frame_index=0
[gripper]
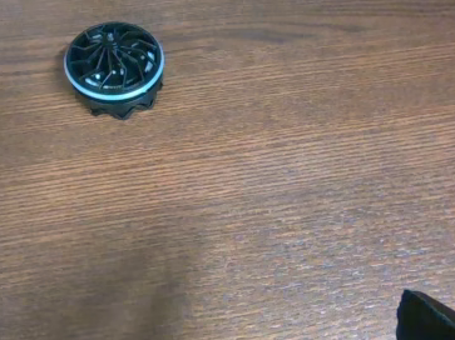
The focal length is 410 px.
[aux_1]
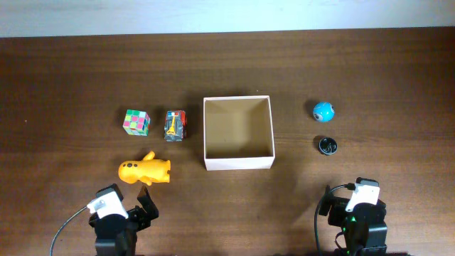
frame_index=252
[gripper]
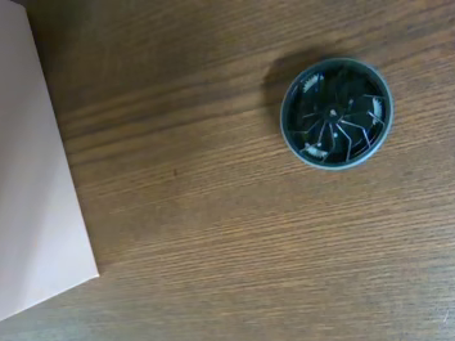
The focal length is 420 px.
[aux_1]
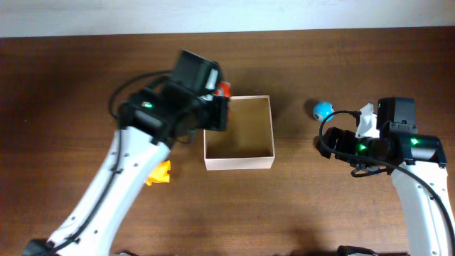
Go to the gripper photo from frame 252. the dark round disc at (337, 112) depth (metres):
0.20
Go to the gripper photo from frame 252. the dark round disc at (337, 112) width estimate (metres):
0.05
